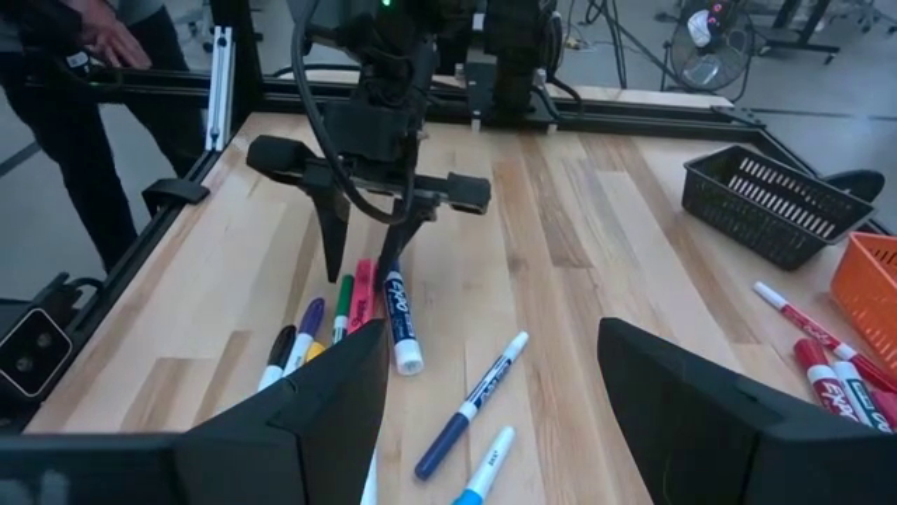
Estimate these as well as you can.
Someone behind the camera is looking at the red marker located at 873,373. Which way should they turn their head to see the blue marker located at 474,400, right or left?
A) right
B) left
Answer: B
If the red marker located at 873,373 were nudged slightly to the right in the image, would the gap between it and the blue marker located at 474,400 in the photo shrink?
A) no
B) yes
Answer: A
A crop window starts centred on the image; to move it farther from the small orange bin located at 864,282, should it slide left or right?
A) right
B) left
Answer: B
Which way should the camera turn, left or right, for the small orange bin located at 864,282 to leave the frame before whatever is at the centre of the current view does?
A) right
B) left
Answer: B
